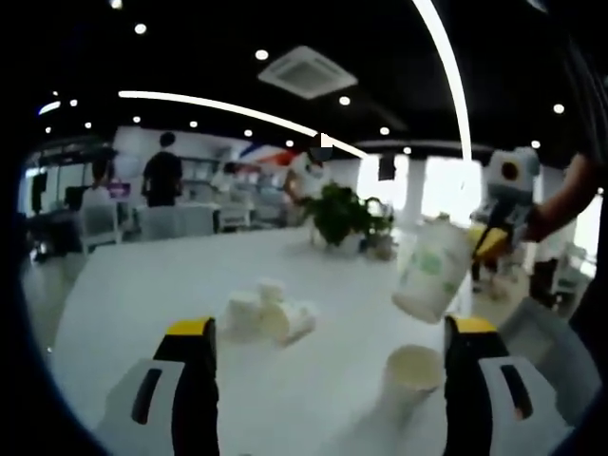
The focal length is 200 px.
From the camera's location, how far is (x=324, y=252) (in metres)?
0.919

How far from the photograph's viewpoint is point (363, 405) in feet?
0.622

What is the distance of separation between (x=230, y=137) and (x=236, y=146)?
0.319m

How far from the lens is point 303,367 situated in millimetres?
258

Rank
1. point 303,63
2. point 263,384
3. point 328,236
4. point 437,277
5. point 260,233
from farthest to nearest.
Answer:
point 303,63, point 260,233, point 328,236, point 263,384, point 437,277

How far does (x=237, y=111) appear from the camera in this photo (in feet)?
9.514

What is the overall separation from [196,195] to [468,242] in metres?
5.178

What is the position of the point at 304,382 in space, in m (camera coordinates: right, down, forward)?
(-0.028, 0.209, 0.227)

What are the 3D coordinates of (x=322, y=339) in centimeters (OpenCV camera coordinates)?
(-0.3, 19.2, 33.2)

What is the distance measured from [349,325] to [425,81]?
3.063 metres

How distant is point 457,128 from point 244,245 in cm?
426.1

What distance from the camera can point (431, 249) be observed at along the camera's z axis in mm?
166

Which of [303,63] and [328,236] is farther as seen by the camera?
[303,63]

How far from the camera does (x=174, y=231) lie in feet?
2.787

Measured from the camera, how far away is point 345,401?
19.7 cm

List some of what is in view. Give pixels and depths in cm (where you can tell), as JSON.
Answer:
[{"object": "potted green plant", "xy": [344, 217], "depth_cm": 80.7}, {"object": "upright paper cup", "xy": [411, 372], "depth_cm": 15.7}, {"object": "white table", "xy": [142, 294]}]

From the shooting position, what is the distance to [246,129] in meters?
4.665

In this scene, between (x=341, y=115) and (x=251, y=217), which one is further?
(x=341, y=115)
